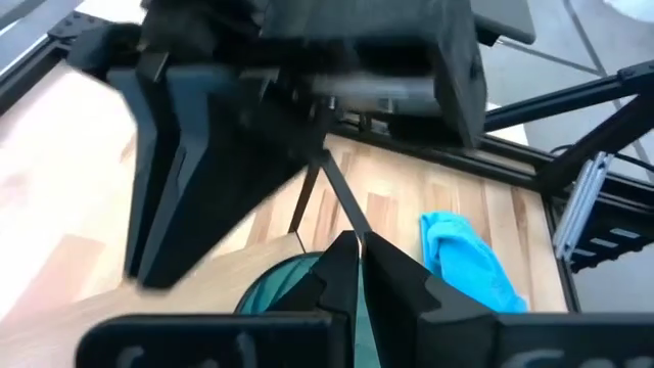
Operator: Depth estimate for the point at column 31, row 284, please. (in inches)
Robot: That's 11.8in.
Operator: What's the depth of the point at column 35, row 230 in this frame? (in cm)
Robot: Depth: 32.7cm.
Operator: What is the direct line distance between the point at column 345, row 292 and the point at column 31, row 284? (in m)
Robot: It comes to 0.370m.
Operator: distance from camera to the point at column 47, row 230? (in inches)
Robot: Its depth is about 13.0in.
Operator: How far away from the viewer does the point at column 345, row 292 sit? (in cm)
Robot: That's 6.5cm.
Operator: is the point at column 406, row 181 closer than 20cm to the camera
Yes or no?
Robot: No.
